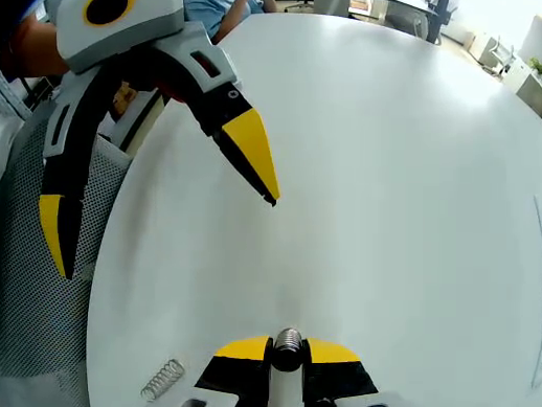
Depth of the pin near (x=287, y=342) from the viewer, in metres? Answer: 0.094 metres
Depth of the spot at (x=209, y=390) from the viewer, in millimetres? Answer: 51 millimetres
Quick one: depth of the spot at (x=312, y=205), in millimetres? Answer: 176 millimetres
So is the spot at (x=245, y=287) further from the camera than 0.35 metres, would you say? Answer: no
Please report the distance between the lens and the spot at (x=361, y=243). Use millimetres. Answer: 159 millimetres
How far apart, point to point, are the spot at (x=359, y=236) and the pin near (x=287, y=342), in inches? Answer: 4.0 inches
